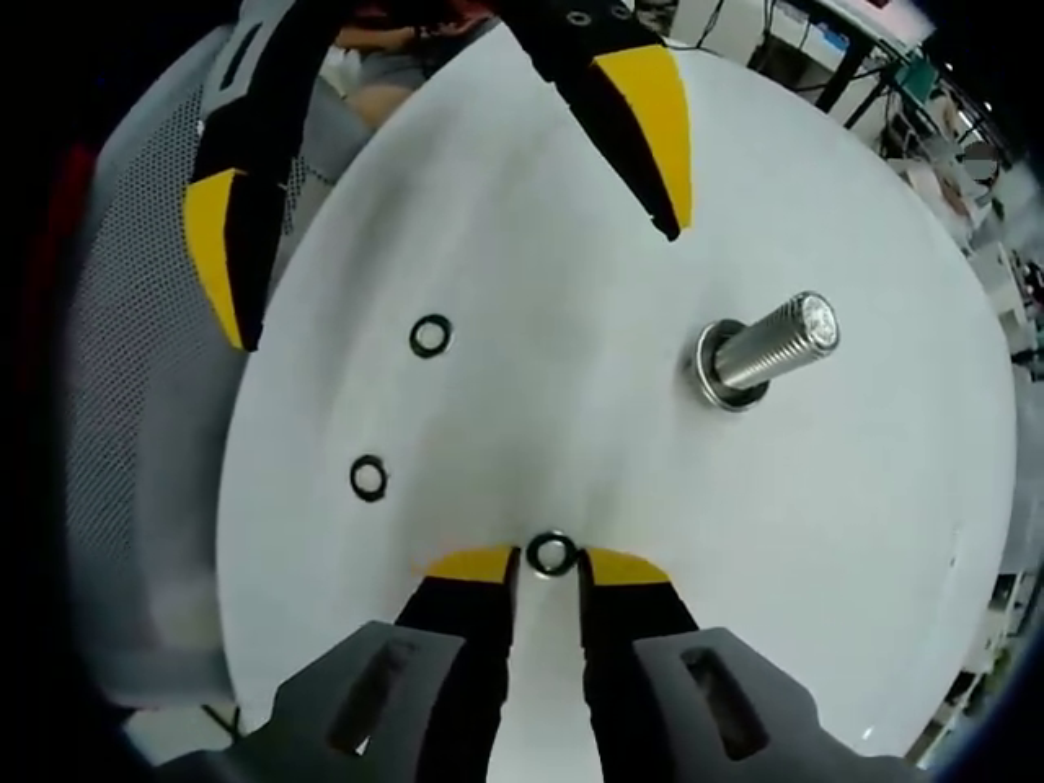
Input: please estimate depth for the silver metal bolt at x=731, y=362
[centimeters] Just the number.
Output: 10.7
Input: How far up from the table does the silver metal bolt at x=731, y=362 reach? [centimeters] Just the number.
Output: 6.6
